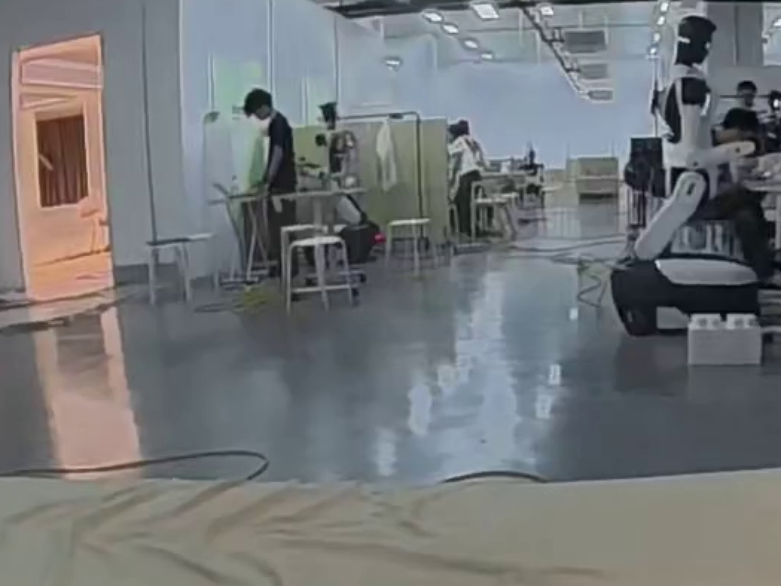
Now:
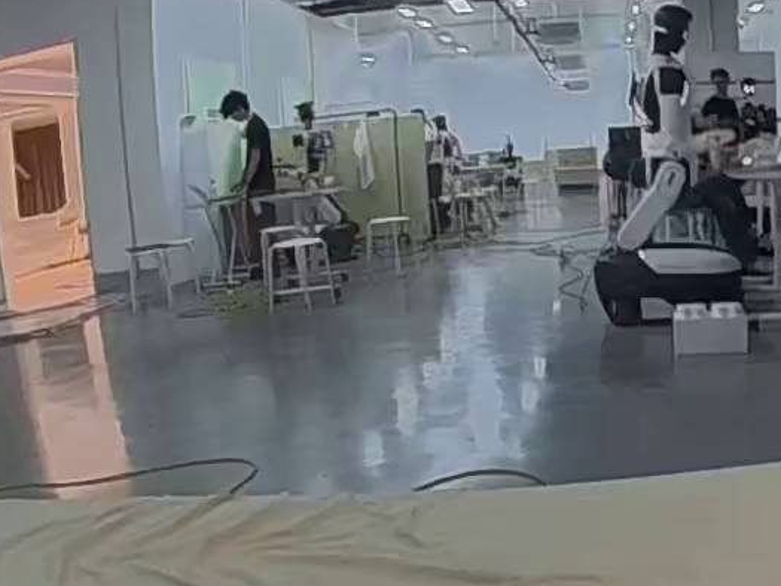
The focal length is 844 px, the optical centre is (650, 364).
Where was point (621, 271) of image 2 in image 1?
[637, 280]
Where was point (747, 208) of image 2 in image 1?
[766, 222]
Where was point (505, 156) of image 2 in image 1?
[526, 163]
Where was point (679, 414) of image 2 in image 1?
[690, 422]
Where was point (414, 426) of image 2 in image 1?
[427, 426]
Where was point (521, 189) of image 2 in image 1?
[542, 197]
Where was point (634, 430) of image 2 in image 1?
[645, 437]
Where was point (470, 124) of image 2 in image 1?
[493, 130]
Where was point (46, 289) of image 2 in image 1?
[65, 279]
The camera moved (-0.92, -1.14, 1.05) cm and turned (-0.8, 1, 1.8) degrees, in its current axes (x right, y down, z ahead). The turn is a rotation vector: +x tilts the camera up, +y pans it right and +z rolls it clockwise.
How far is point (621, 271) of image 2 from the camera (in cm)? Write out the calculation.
Match in image 1: (637, 280)
Lens distortion: small
Without the rotation = (637, 280) rotated by (0.8, -1, -1.8) degrees = (619, 269)
Shift in x = 619 - 621 = -2 px, too small to triangulate
Depth by eye ≈ 402.0 cm
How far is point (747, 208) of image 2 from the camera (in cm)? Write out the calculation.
Match in image 1: (766, 222)
Lens distortion: small
Without the rotation = (766, 222) rotated by (0.8, -1, -1.8) degrees = (747, 207)
Shift in y = 207 - 208 = -1 px, too small to triangulate
Depth by eye ≈ 471.6 cm
